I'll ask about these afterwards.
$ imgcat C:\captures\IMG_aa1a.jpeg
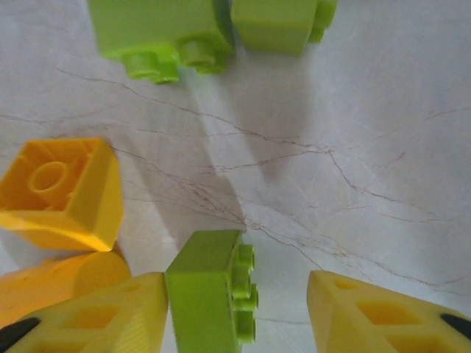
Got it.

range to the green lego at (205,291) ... 82 mm
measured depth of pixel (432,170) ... 96 mm
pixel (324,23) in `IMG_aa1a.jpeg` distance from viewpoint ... 73 mm
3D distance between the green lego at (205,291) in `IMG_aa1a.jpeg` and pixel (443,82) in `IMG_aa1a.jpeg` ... 97 mm
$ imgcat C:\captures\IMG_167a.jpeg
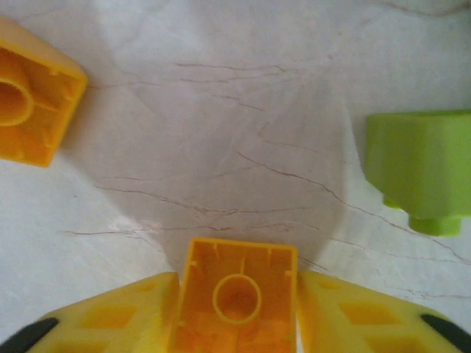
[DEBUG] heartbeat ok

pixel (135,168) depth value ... 94 mm
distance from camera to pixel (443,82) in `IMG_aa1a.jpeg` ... 90 mm
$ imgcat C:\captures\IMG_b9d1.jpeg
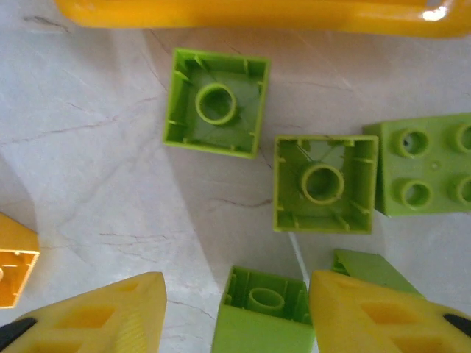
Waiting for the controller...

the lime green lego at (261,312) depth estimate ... 93 mm
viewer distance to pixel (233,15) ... 81 mm
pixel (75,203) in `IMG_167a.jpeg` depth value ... 100 mm
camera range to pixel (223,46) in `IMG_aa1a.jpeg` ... 82 mm
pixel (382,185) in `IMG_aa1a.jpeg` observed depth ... 99 mm
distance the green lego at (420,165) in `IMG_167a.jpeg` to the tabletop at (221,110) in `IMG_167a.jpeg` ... 53 mm
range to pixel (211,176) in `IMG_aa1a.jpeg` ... 108 mm
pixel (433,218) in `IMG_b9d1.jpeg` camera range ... 111 mm
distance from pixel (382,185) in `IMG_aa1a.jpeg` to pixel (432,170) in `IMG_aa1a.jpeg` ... 17 mm
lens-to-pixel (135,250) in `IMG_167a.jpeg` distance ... 101 mm
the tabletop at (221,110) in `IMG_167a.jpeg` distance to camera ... 86 mm
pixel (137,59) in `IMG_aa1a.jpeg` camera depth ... 75 mm
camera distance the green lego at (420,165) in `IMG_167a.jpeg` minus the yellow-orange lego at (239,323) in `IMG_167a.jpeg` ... -22 mm
